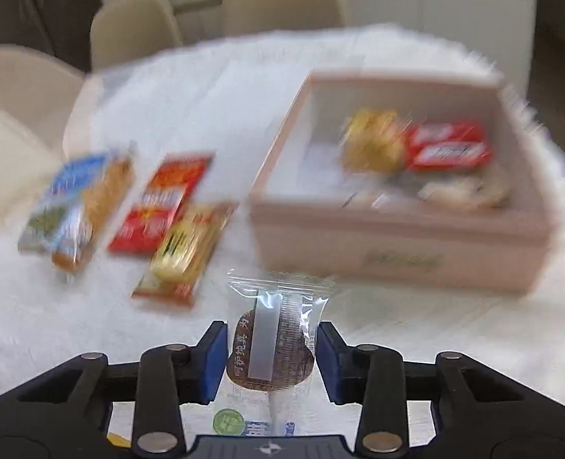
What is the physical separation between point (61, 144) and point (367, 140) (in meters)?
0.43

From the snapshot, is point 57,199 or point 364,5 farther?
point 364,5

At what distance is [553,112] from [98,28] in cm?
229.4

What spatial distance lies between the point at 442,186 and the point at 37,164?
1.592 feet

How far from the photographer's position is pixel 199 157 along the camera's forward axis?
15.81 inches

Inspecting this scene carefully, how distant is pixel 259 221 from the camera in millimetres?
249

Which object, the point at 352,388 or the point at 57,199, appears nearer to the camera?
the point at 352,388

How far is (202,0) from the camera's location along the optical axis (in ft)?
4.08

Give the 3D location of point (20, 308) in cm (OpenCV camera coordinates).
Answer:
(-25.0, 7.4, 29.6)

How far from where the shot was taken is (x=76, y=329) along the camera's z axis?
0.890 ft

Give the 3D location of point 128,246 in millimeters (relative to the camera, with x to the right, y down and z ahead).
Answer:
(-137, 15, 321)

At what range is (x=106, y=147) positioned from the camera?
47.7 cm

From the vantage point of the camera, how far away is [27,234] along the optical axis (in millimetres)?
362

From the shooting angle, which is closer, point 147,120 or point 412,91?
point 412,91

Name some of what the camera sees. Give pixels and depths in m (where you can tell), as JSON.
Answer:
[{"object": "gold packet", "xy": [372, 140], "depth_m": 0.317}, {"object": "clear-wrapped brown snack", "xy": [273, 350]}, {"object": "pink box", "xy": [398, 242], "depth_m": 0.227}, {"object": "red packet", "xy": [449, 145], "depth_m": 0.308}]

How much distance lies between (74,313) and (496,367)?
0.32 m

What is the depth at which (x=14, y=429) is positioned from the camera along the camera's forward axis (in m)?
0.05

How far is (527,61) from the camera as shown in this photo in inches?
43.20
